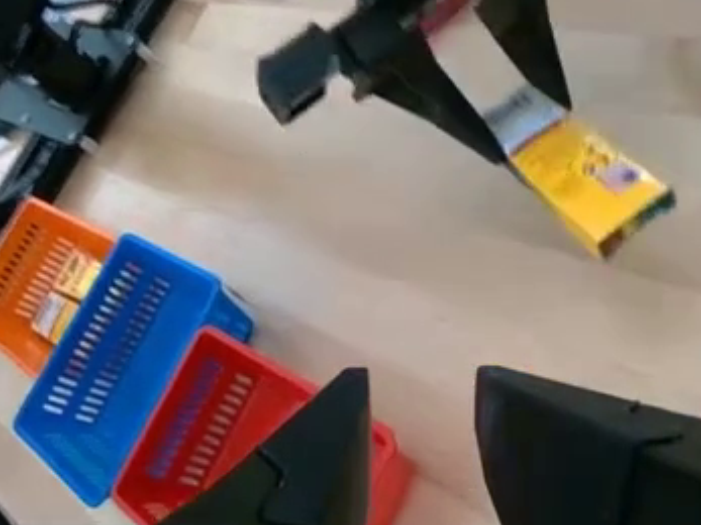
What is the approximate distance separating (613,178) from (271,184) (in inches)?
10.89

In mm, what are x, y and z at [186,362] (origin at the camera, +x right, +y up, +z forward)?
(-95, -58, 383)

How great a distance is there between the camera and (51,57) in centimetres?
61.4

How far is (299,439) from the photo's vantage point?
0.08m

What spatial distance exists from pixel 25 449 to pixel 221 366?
23.1 cm

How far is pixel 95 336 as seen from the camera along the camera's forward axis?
18.23 inches

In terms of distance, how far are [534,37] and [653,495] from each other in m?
0.28

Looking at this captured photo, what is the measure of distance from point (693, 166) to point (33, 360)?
464 millimetres

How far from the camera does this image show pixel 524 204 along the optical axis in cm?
37.4

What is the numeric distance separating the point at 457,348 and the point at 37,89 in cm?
54.6

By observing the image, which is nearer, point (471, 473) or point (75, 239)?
point (471, 473)

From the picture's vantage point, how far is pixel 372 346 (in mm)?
389

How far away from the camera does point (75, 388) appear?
0.46 m

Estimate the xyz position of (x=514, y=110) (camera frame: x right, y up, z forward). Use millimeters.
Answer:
(78, 73, 314)

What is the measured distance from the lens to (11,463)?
52.1 cm

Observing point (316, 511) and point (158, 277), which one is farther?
point (158, 277)

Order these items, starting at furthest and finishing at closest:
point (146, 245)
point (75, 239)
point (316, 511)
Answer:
point (75, 239) → point (146, 245) → point (316, 511)

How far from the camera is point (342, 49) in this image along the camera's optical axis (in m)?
0.29

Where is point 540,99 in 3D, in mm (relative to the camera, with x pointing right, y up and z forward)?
(90, 76, 309)

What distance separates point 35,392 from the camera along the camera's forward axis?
448 millimetres

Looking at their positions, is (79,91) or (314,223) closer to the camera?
(314,223)

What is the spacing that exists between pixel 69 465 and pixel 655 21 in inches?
17.38

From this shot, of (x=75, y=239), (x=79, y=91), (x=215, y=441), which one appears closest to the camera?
(x=215, y=441)
